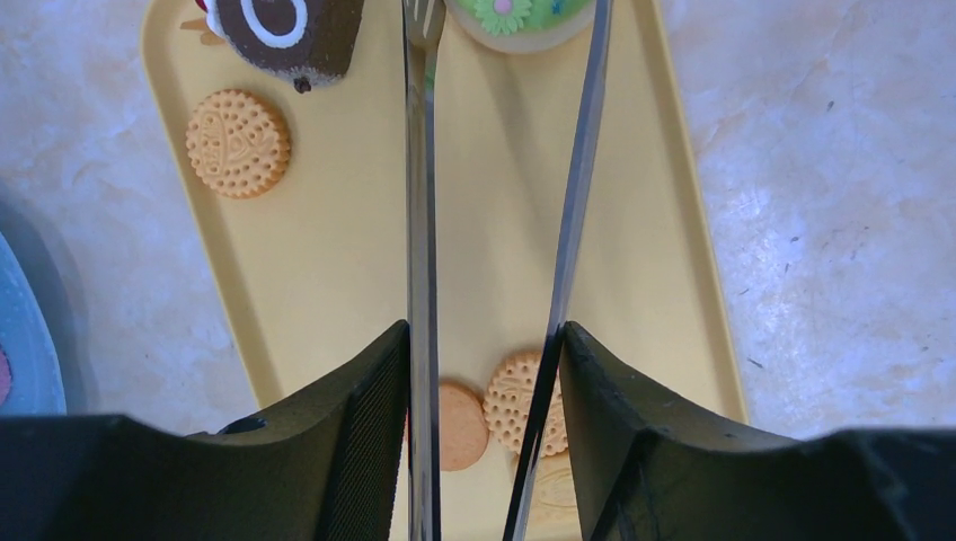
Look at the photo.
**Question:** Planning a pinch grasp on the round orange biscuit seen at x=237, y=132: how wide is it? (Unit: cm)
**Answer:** ~4.9 cm.

